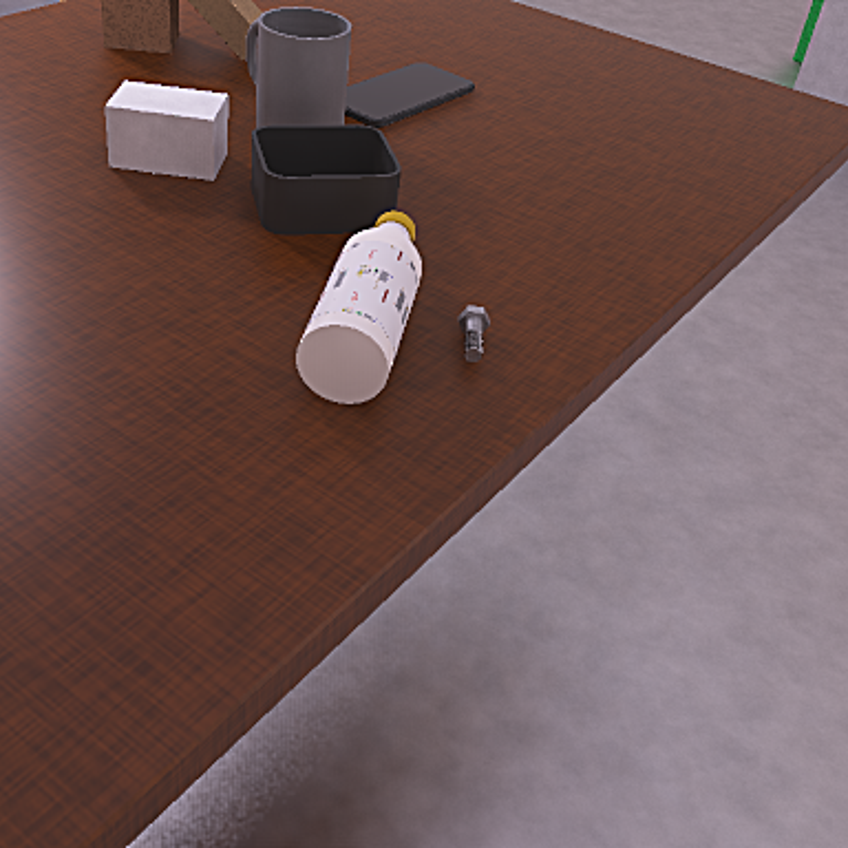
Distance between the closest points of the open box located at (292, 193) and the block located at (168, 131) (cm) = 3.1
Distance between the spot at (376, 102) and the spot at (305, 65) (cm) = 13.8
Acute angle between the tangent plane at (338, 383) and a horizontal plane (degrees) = 90
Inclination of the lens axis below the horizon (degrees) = 38
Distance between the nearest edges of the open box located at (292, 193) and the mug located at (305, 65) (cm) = 5.5
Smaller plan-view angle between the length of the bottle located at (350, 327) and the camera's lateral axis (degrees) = 81
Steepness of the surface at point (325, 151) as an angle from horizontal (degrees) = 90
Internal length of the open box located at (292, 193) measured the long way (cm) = 10.0
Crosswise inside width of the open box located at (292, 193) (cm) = 8.8
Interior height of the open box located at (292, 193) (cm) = 4.4
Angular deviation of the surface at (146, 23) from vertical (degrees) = 0
